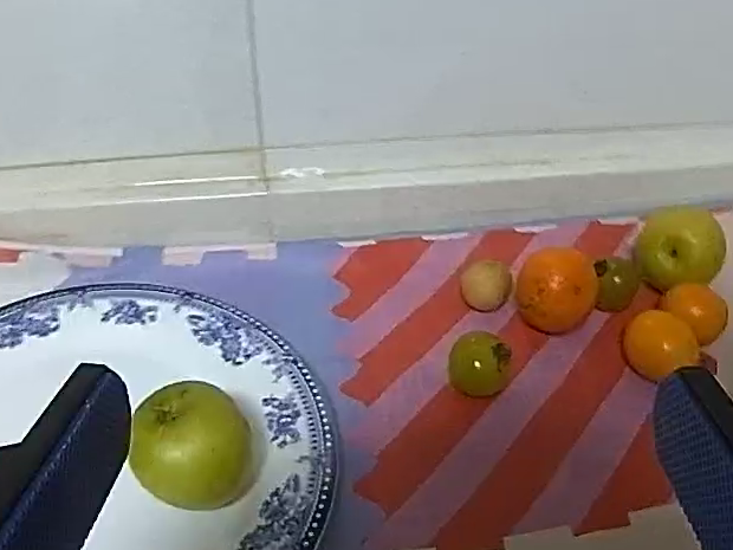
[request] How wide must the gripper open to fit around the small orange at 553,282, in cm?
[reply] ~3.9 cm
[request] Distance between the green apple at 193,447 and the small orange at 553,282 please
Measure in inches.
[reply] ~7.0 in
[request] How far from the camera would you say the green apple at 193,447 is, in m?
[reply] ~0.238 m
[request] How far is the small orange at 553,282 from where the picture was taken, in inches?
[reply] ~13.0 in
